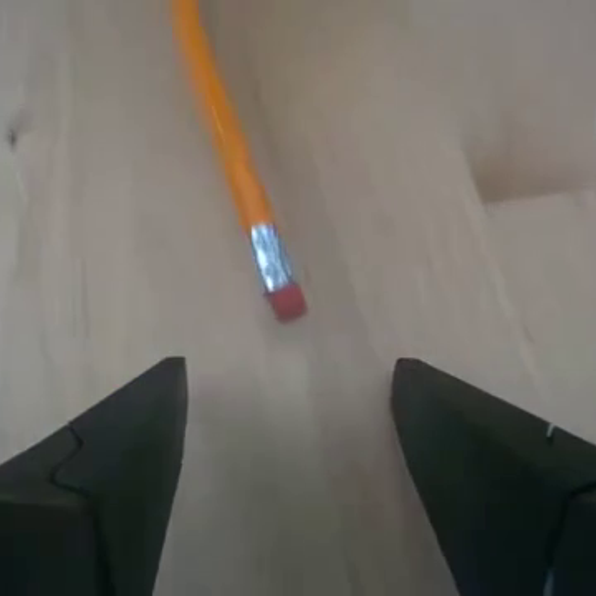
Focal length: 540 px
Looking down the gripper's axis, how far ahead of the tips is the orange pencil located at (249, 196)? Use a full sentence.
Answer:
The approach-axis offset between the TCP and the orange pencil located at (249, 196) is 3.1 cm.
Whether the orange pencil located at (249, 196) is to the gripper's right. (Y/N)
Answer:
N
